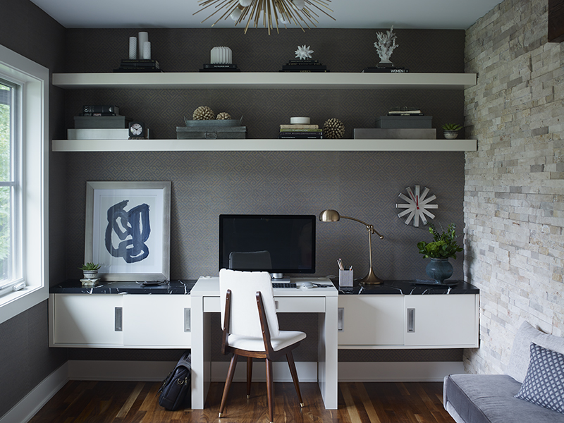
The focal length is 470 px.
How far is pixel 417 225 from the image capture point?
147 inches

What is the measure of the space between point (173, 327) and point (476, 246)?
2.30 meters

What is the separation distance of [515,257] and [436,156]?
108 cm

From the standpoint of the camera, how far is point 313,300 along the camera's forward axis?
3221 mm

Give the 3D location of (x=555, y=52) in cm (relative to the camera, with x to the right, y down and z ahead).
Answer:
(147, -85, 258)

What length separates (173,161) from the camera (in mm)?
3693

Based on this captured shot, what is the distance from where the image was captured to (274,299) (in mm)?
3203

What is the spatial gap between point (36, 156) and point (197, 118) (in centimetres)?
115

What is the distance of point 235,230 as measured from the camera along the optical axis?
11.7ft

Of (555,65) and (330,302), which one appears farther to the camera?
(330,302)

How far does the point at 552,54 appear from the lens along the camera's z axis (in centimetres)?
260

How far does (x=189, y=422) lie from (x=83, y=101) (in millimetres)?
2508

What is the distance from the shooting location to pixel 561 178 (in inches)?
99.5

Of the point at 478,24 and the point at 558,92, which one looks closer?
the point at 558,92

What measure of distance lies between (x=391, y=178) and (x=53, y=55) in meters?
2.71

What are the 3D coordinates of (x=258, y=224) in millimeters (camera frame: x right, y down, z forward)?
(-180, 99, 3555)

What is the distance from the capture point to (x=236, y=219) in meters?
3.55

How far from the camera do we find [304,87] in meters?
3.57

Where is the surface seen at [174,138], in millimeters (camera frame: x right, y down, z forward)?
(-850, -577, 3696)

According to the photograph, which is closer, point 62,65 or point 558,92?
point 558,92

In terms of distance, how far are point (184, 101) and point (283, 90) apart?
2.58ft
